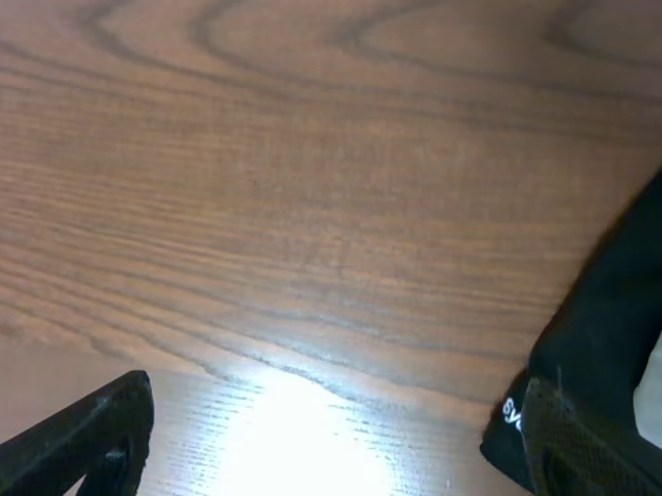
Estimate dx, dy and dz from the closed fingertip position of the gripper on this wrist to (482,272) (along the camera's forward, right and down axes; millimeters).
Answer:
(189, 95, -19)

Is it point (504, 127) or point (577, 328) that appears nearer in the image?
point (577, 328)

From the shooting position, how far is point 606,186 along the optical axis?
0.886 feet

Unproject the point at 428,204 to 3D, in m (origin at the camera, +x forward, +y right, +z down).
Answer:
(0.290, 0.063, -0.028)

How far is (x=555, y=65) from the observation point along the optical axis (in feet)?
0.90

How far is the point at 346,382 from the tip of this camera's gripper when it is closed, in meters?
0.21

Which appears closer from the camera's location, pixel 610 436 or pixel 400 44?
pixel 610 436

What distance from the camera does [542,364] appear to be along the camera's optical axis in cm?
26.6

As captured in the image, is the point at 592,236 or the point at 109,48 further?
the point at 109,48

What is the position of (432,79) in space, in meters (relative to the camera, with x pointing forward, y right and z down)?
(0.289, 0.066, -0.110)

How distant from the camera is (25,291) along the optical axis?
1.136ft

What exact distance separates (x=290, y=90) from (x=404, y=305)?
16.5cm

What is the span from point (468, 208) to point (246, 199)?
0.15 metres

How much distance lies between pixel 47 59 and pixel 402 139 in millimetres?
278

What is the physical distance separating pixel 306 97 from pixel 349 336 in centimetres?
16.5

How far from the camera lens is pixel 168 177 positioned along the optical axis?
0.32 meters

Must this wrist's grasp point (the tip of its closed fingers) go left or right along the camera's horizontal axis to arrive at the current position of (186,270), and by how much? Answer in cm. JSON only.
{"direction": "left", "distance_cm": 10.4}

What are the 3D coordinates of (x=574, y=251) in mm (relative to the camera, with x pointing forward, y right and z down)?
(273, 151, 2)

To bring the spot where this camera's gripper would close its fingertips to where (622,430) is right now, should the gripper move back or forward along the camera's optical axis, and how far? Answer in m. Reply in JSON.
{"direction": "back", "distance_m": 0.026}

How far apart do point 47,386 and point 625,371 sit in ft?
1.29

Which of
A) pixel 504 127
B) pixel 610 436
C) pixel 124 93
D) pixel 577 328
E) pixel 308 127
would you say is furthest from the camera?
pixel 124 93

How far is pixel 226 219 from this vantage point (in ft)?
1.04

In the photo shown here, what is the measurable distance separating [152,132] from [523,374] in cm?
30.3

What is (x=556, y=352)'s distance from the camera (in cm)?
26.1

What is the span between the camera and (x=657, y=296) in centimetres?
24.0

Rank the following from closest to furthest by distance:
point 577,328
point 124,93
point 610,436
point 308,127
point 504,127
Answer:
1. point 610,436
2. point 577,328
3. point 504,127
4. point 308,127
5. point 124,93

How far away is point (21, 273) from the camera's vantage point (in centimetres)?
34.7
